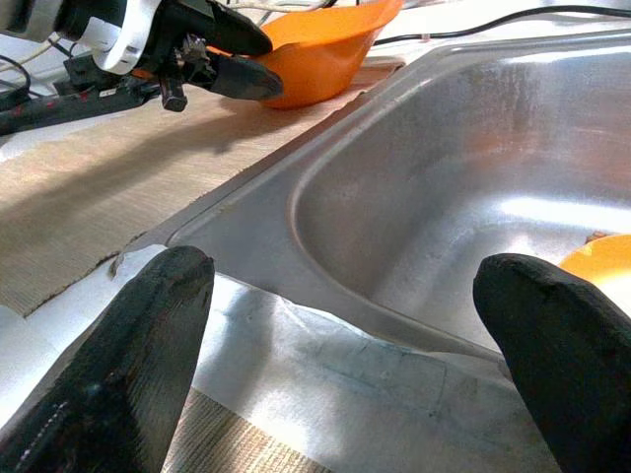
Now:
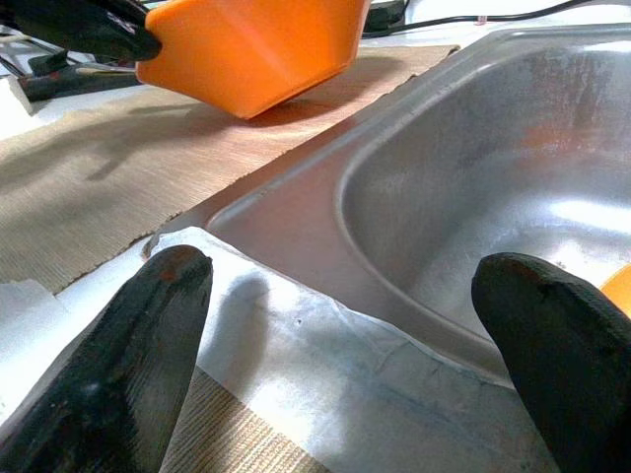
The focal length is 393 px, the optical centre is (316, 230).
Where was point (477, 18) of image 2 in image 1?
[421, 36]
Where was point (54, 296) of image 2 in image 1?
[24, 318]
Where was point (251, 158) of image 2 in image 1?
[211, 177]
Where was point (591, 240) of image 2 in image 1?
[541, 234]
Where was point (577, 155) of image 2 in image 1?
[519, 156]
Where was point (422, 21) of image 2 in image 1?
hidden
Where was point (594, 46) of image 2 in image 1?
[521, 58]
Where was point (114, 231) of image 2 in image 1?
[81, 254]
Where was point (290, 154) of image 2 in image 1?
[247, 171]
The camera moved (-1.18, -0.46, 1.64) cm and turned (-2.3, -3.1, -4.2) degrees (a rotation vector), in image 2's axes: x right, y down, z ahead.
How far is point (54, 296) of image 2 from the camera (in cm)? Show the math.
Match in image 1: (24, 318)
Lens distortion: small
Corrected for the turn = (24, 318) rotated by (2.3, 3.1, 4.2) degrees = (53, 279)
Parallax in y = 279 - 296 = -17 px
Pixels from centre = 279 - 230 = 49 px
Depth = (focal length * move down - pixels from centre * move ahead) / parallax = (393 * (-0.46) - 49 * 1.64) / (-17) = (-180.78 - 80.36) / (-17) = -261.14 / (-17) = 15.4 cm
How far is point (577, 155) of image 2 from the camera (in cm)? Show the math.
Match in image 1: (519, 156)
Lens distortion: small
Corrected for the turn = (519, 156) rotated by (2.3, 3.1, 4.2) degrees = (554, 154)
Parallax in x = 554 - 577 = -23 px
Pixels from centre = 554 - 316 = 238 px
Depth = (focal length * move right - pixels from centre * move ahead) / parallax = (393 * (-1.18) - 238 * 1.64) / (-23) = (-463.74 - 390.32) / (-23) = -854.06 / (-23) = 37.1 cm
